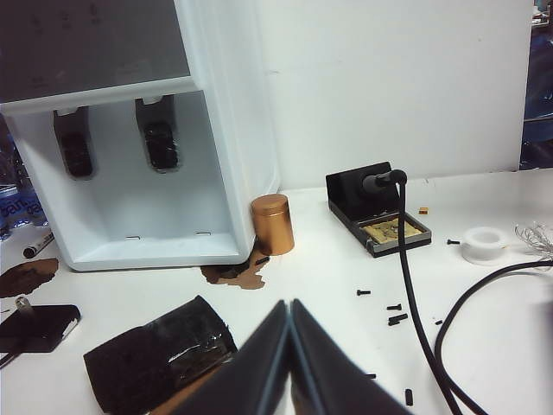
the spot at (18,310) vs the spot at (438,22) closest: spot at (18,310)
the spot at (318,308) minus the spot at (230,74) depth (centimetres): -7
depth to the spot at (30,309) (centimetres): 41
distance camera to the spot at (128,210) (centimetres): 55
